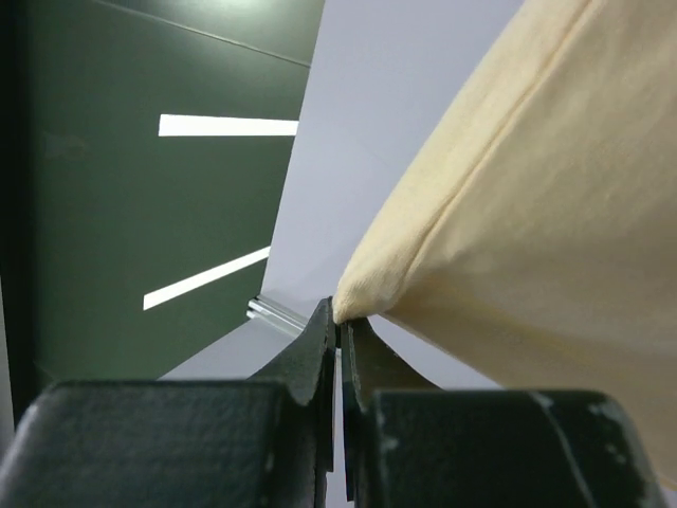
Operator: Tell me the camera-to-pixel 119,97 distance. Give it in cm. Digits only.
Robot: 98.2
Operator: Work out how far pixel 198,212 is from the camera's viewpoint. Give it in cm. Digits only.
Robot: 108.9
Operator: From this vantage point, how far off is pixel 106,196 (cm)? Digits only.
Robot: 107.7
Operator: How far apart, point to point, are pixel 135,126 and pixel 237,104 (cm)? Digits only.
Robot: 26.1
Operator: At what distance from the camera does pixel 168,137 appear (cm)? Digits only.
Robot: 100.7
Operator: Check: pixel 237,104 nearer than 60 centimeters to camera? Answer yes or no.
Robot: no
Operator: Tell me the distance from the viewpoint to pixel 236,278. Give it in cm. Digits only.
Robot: 119.4
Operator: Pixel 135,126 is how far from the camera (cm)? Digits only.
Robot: 100.3
